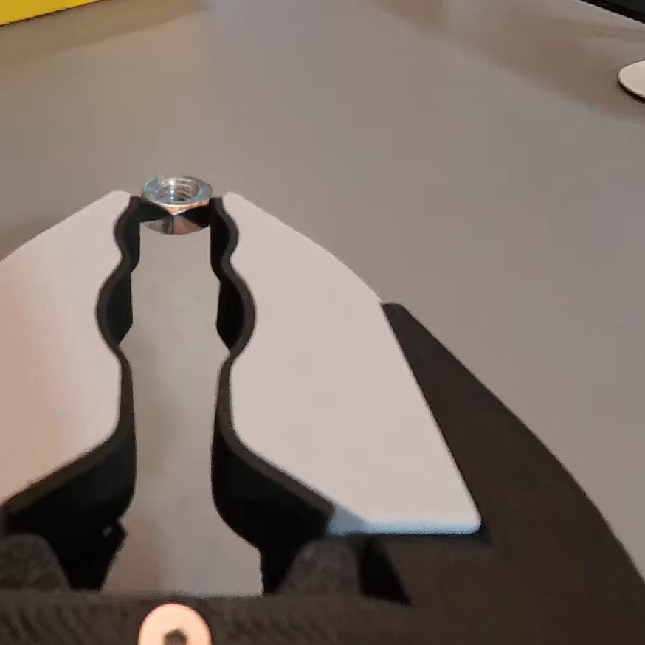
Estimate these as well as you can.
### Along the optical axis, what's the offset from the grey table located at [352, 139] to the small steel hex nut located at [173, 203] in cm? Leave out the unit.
-21.2

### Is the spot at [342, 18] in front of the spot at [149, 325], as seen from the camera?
Nope

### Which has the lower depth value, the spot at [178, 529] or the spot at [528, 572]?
spot at [528, 572]

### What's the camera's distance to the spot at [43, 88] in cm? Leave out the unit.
35.6

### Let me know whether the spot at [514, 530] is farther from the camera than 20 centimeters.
Nope

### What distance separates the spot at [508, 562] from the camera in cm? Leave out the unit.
7.2

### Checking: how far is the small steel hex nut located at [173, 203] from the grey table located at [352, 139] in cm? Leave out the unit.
23.2

